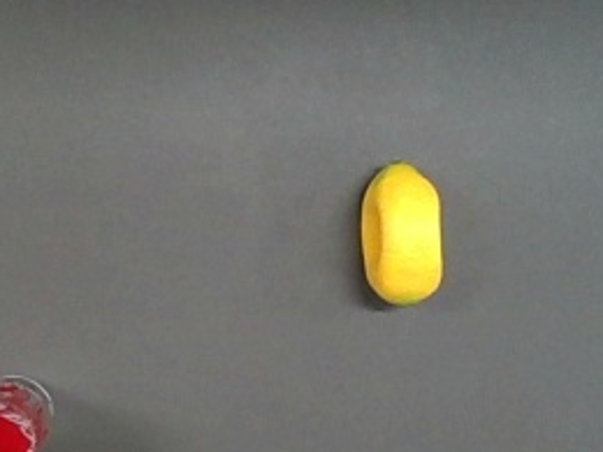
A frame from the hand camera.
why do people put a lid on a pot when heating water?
It traps heat and steam, so the water boils sooner.
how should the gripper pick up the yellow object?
Close gently across its narrower sides near the middle, since it could roll or slip.
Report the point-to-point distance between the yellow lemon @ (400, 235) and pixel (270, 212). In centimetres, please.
8.8
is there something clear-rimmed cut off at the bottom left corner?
Yes, a clear-rimmed item with red in it is partly in view there.
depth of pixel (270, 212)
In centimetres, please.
58.8
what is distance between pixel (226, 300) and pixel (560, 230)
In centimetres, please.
22.2
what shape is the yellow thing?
elongated with rounded ends
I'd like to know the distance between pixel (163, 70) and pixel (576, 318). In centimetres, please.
31.5
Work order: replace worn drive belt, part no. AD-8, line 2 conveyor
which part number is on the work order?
AD-8
